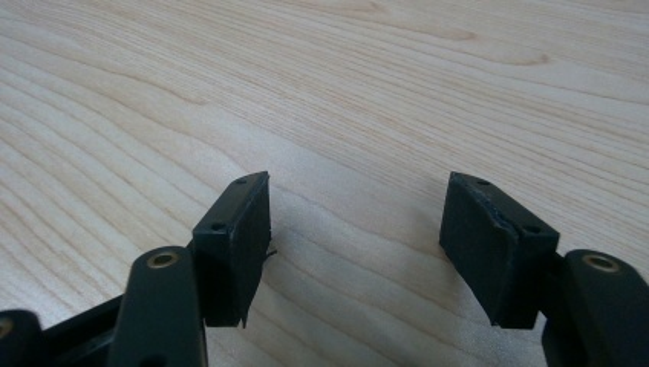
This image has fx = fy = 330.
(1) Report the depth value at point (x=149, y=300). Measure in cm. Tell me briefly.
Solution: 5.5 centimetres.
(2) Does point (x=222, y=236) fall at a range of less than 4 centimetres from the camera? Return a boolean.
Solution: False
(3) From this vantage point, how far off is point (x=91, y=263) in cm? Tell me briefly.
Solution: Somewhere near 10.7 centimetres.
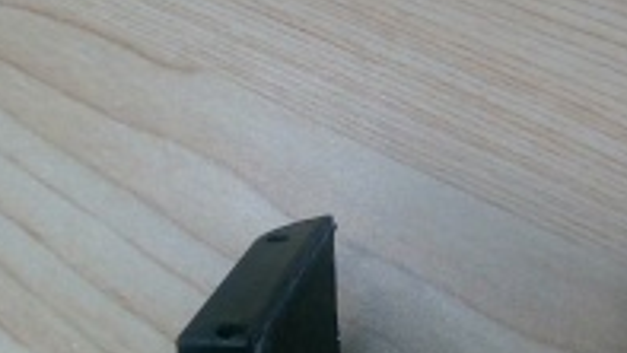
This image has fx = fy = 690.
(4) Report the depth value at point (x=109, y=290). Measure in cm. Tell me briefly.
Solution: 12.2 centimetres.
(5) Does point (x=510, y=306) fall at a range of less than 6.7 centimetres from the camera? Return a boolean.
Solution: False
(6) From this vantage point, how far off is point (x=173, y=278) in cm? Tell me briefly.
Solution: Somewhere near 12.1 centimetres.
